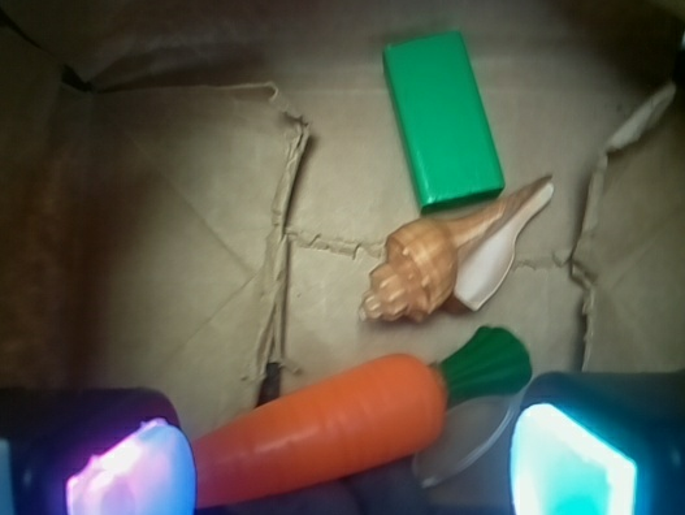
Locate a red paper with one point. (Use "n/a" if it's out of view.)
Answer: n/a
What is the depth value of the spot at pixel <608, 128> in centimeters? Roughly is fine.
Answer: Depth: 16 centimeters.
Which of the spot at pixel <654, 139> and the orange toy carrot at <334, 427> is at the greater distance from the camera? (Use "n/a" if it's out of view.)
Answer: The spot at pixel <654, 139> is further.
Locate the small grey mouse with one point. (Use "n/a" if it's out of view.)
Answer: n/a
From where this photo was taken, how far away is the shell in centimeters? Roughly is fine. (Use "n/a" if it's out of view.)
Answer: Around 13 centimeters.
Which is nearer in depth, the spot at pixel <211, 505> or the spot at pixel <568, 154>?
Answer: Going with the spot at pixel <211, 505>.
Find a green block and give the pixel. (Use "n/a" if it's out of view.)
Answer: <442, 120>
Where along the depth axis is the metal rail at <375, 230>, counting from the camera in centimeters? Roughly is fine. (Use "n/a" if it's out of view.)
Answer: n/a
